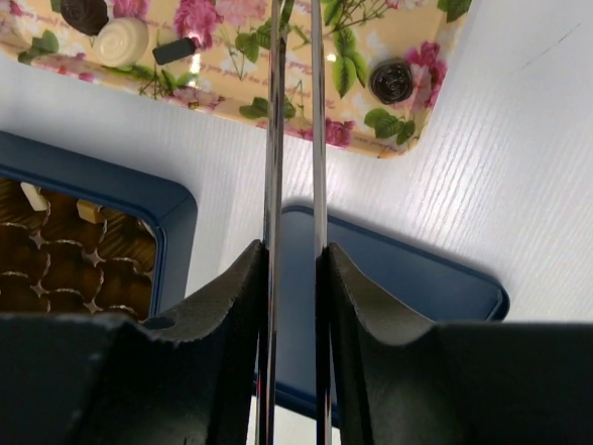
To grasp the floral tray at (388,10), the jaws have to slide right.
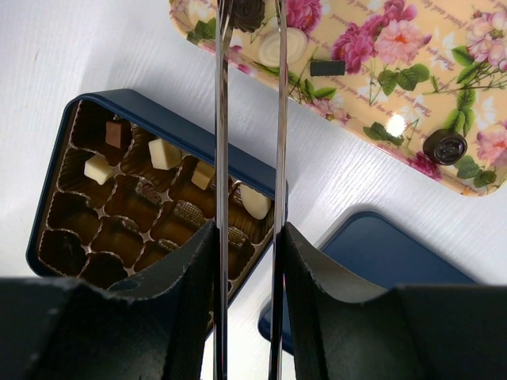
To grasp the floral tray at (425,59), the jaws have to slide right.
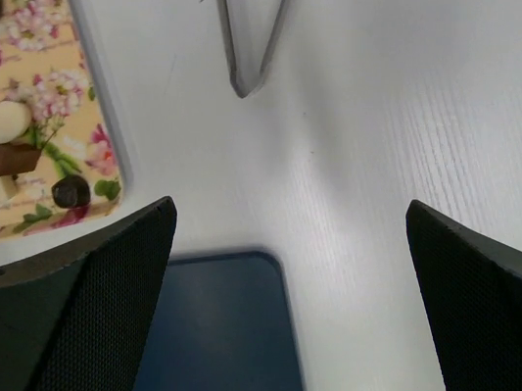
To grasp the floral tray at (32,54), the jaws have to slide left.
